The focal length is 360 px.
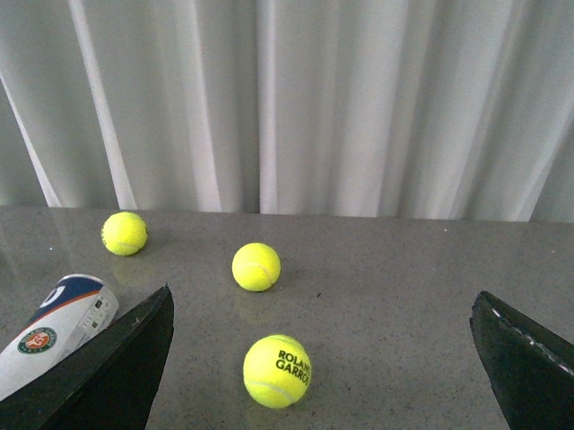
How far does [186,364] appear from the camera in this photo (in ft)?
1.33

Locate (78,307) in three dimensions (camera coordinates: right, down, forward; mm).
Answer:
(-228, 97, 387)

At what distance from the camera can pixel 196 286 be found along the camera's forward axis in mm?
520

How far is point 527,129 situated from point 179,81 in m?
0.62

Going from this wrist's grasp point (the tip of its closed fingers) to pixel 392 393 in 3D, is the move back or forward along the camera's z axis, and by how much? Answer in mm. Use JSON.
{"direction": "forward", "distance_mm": 276}

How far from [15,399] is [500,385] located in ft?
0.34

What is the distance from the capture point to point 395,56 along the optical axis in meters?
0.55

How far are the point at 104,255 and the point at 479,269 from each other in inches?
23.92

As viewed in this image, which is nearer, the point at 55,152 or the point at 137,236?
the point at 137,236

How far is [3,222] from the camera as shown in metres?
0.66

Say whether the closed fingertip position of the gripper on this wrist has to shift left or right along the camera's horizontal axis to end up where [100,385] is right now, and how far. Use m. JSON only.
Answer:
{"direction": "left", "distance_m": 0.044}

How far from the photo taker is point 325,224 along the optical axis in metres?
0.68

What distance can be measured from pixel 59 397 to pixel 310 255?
53.6 cm

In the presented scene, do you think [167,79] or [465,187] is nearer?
[167,79]

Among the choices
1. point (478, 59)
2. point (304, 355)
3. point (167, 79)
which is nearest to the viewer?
point (304, 355)

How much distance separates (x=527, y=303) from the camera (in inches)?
19.86

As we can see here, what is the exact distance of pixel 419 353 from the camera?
422 mm

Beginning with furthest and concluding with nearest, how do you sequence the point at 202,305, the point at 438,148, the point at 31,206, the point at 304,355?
the point at 31,206
the point at 438,148
the point at 202,305
the point at 304,355

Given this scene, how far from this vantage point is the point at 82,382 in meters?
0.06

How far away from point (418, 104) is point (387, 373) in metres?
0.46

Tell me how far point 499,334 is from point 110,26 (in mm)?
637

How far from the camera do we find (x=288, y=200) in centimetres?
70.3

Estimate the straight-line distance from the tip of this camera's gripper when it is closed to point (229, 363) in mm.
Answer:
345

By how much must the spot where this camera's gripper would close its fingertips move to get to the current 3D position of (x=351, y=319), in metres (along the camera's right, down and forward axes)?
(0.076, 0.109, 0.370)

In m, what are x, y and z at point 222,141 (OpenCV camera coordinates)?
(-0.115, -0.138, 0.635)

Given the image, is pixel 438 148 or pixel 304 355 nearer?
pixel 304 355

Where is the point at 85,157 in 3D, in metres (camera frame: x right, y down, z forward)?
(-0.397, -0.123, 0.697)
